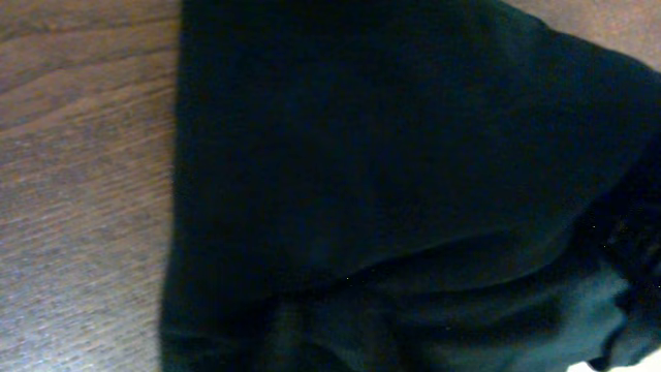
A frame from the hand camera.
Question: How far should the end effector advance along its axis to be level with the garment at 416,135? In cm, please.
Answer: 3.8 cm

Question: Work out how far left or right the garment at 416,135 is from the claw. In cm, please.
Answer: right 3.0 cm

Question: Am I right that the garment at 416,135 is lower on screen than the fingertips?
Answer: no

